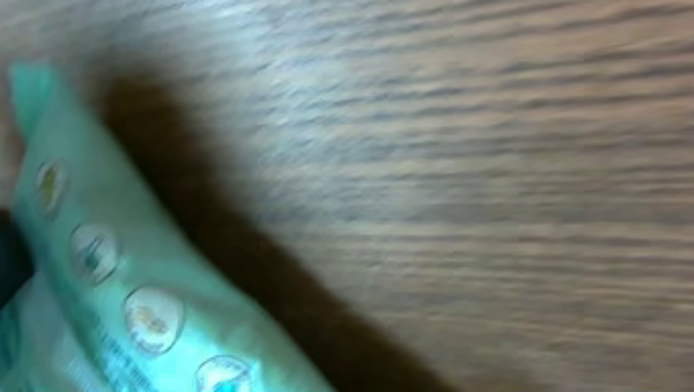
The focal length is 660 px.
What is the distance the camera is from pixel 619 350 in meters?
0.10

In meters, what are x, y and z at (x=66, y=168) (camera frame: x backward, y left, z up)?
(-0.129, 0.057, 0.006)

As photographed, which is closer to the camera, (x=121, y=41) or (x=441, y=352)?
(x=441, y=352)

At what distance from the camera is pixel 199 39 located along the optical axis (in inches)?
5.31

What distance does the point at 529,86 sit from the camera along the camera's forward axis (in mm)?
107

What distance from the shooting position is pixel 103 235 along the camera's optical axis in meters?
0.12

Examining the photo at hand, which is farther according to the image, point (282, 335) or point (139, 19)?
point (139, 19)

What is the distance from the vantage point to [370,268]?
123 mm

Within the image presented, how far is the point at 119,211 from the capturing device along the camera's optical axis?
125mm

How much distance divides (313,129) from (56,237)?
5.7cm

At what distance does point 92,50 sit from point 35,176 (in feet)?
0.12

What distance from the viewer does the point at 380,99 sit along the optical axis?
0.389ft

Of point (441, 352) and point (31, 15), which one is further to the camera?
point (31, 15)

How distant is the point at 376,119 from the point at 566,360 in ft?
0.17

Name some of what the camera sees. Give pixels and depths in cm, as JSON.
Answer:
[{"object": "packet", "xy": [125, 341], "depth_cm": 11.9}]

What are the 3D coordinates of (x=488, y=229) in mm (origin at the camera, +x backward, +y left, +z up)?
(-112, -23, -6)

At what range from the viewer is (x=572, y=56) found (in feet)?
0.34

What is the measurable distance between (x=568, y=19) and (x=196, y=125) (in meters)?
0.07
